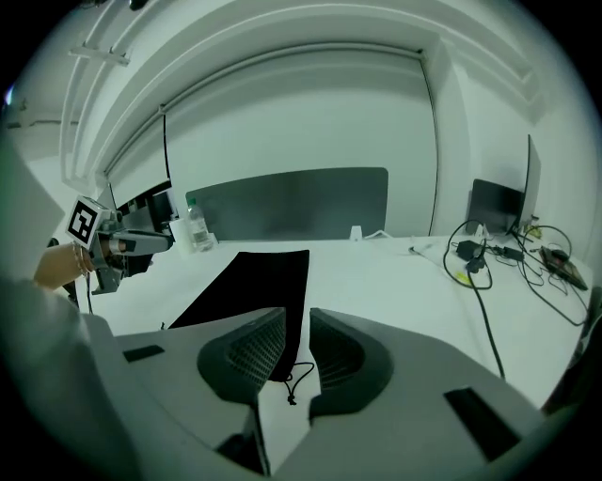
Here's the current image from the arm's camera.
the bag at (247, 281) vs the point at (328, 127) nearer camera:
the bag at (247, 281)
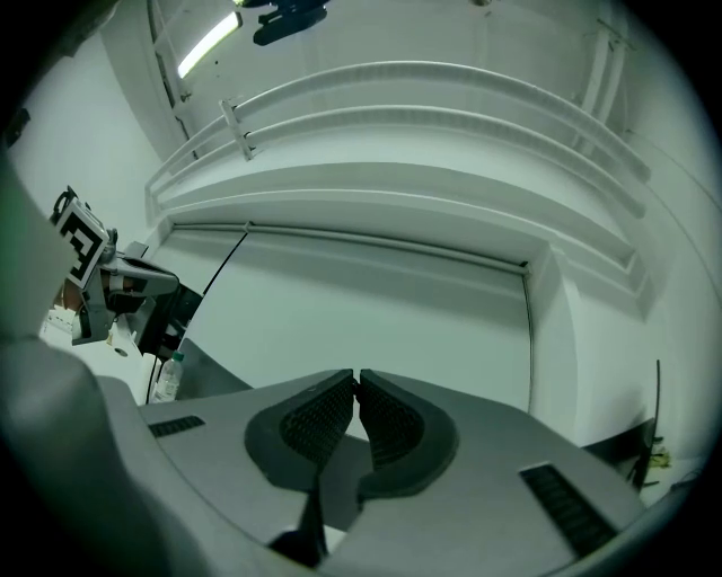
the point at (406, 152) vs the point at (380, 329) nearer camera:
the point at (380, 329)
